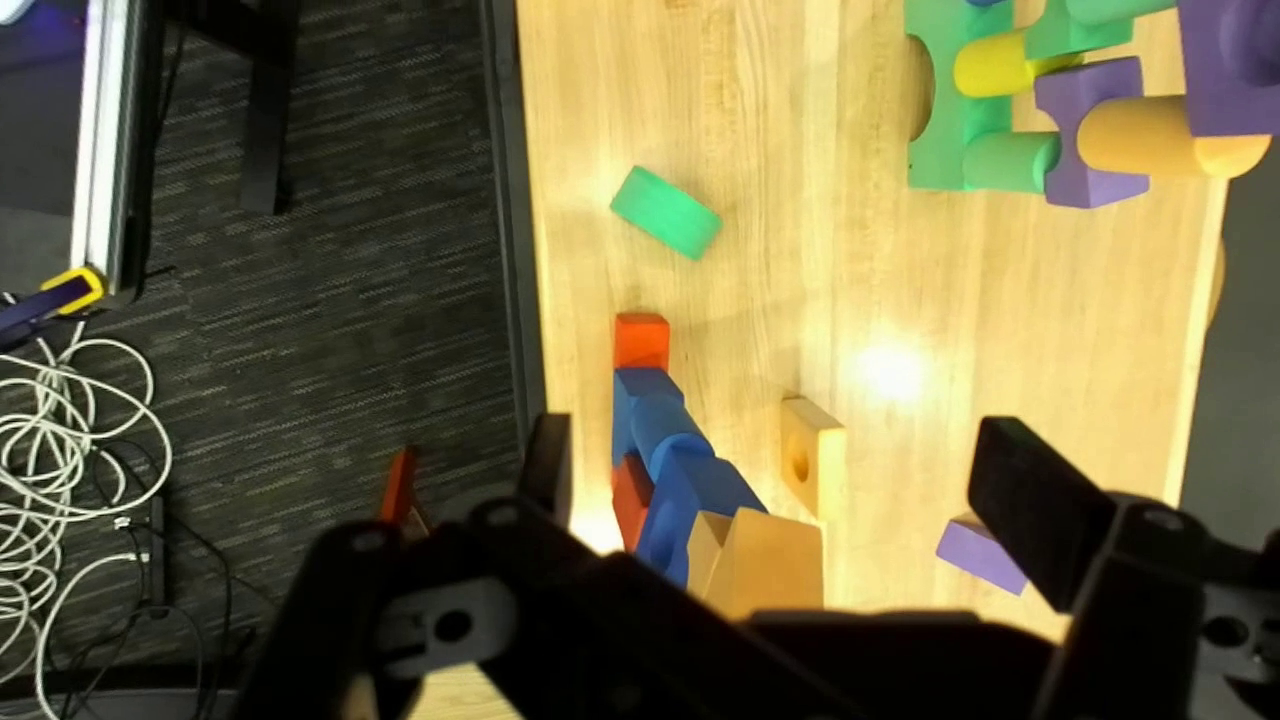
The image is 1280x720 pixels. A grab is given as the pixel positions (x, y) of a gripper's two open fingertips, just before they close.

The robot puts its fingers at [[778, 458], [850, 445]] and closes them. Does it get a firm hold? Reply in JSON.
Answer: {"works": true}

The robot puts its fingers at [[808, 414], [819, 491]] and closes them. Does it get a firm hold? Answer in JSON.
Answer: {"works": false, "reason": "finger_hits_object"}

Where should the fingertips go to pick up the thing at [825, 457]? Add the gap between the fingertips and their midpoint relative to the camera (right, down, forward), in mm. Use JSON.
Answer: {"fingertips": [[773, 452], [853, 454]], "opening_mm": 68, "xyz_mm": [138, 74, 582]}

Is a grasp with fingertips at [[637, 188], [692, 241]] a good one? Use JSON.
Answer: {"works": false, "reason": "too_narrow"}

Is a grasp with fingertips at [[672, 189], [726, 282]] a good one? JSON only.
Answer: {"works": false, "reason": "finger_hits_object"}

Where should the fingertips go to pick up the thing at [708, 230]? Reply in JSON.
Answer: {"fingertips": [[645, 249], [685, 181]]}

